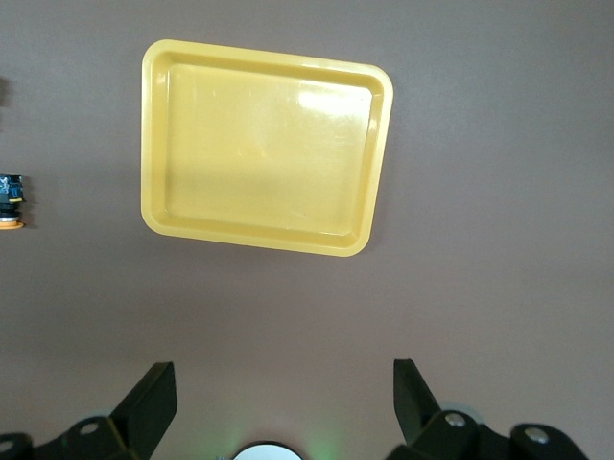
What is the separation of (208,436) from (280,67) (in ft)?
2.055

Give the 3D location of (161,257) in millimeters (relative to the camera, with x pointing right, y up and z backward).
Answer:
(-230, -40, -576)

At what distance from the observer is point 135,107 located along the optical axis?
52.0 centimetres

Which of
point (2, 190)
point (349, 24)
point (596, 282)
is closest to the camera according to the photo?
point (349, 24)

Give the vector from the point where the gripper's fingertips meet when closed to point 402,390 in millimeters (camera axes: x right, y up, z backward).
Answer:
(45, 2, 29)

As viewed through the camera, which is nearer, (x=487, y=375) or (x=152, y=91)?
(x=152, y=91)

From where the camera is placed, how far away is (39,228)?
0.572m

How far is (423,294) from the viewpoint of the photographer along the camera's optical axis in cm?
57.8

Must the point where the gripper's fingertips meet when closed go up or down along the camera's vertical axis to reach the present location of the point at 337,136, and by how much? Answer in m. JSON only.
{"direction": "up", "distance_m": 0.193}

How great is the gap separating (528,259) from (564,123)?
7.85 inches

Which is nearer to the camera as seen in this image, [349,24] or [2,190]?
[349,24]

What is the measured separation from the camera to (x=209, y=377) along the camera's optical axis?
62.9 centimetres

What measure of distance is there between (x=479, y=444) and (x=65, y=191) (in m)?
0.628

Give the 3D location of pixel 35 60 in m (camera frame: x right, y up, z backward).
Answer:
(-0.379, 0.236, -0.509)

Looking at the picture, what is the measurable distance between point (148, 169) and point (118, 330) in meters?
0.284

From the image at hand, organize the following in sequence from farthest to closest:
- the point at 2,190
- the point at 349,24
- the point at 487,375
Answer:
the point at 487,375, the point at 2,190, the point at 349,24

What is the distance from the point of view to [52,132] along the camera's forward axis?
0.533 m

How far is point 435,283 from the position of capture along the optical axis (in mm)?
572

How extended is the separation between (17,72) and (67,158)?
12.8 cm

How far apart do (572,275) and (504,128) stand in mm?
253

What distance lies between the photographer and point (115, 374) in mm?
634

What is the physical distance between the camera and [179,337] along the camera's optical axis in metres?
0.611

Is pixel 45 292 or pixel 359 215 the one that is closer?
pixel 359 215

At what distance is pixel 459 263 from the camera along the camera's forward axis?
0.563 meters

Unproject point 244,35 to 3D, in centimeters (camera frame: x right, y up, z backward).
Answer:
(-8.7, 26.1, -49.2)

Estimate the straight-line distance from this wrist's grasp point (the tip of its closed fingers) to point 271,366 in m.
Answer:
0.488

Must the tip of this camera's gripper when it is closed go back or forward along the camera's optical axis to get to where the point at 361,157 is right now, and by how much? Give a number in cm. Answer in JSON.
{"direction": "forward", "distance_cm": 36.4}
